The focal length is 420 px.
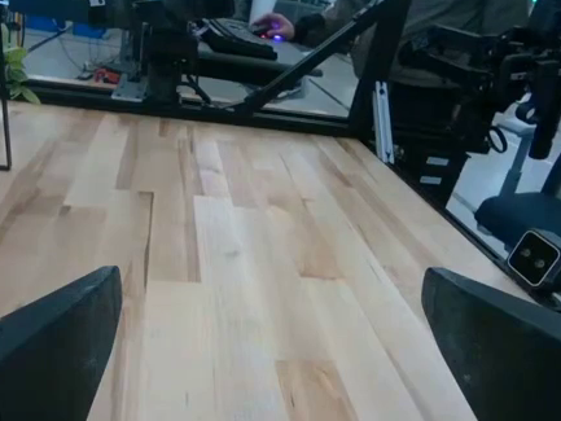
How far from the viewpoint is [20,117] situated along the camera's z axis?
1.814 ft

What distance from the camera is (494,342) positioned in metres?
0.086

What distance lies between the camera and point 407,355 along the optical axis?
344 mm

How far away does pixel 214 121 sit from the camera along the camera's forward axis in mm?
727

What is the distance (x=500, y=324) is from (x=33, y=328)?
0.086 m

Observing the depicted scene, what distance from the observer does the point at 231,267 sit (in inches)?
15.29

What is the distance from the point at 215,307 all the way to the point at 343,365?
108 millimetres

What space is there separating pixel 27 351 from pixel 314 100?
81.8 cm

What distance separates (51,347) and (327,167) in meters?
0.574

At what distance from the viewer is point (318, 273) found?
16.19 inches

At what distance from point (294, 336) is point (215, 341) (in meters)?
0.064

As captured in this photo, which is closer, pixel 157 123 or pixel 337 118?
pixel 157 123

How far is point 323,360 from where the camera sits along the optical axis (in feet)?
1.043

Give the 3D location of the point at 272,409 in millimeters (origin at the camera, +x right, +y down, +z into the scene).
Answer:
(-6, 129, 271)

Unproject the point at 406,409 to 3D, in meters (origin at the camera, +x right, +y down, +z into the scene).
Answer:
(0.086, 0.137, 0.297)

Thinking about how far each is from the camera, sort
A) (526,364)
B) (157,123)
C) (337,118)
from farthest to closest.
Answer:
(337,118) > (157,123) > (526,364)

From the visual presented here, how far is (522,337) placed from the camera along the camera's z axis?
79mm

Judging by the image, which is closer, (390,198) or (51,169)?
(51,169)

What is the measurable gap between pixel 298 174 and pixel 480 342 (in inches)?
19.88

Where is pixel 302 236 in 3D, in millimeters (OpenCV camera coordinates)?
(22, 28, 463)

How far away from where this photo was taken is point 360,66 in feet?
2.585

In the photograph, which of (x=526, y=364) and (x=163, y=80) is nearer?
(x=526, y=364)

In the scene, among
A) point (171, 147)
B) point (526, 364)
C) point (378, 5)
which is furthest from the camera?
point (378, 5)
